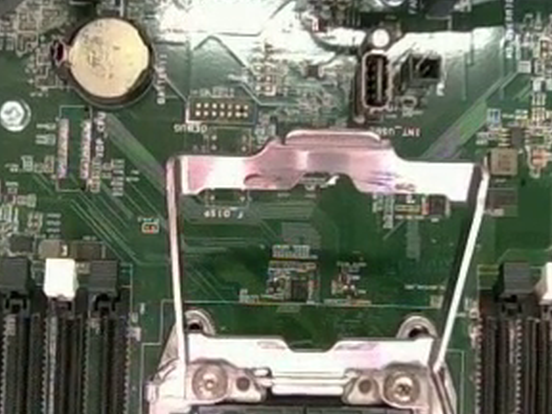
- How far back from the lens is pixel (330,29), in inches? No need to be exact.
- 8 inches
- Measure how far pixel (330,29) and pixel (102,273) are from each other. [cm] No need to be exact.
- 8 centimetres
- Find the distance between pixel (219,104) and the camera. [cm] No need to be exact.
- 19 centimetres
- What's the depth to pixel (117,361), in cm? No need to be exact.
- 18 centimetres
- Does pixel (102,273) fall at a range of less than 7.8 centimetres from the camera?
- no
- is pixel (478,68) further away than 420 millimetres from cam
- no
